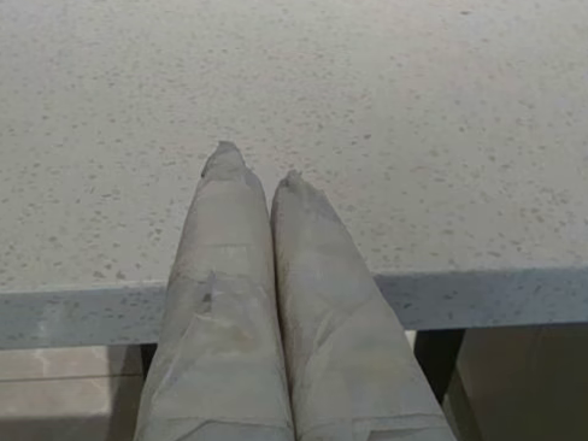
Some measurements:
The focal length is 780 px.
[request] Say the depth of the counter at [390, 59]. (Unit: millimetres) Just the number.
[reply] 460
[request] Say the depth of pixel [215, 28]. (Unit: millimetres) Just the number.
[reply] 470
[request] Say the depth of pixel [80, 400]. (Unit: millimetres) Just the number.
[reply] 1215
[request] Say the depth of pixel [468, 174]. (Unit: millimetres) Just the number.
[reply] 390
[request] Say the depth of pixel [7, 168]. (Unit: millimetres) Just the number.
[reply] 364
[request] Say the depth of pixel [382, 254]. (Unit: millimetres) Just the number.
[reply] 346
